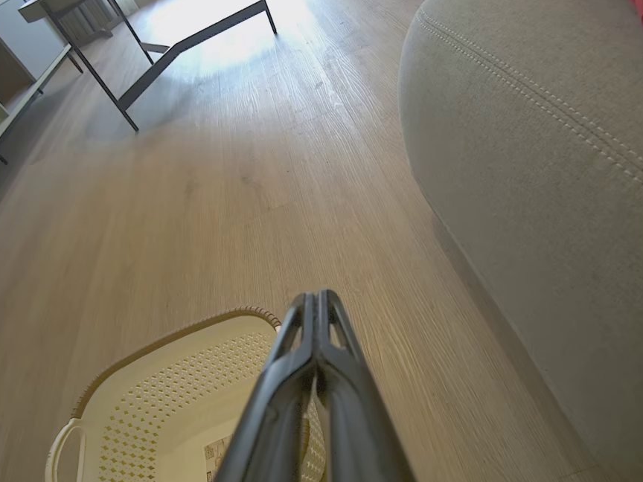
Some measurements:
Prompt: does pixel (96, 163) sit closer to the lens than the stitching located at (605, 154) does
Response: no

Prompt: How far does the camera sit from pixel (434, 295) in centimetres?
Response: around 56.5 centimetres

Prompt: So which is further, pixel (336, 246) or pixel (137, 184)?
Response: pixel (137, 184)

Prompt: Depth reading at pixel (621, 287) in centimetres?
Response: around 20.1 centimetres

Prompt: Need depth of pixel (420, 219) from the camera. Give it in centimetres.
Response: around 66.7 centimetres

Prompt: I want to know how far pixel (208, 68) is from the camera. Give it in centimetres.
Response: around 152.5 centimetres

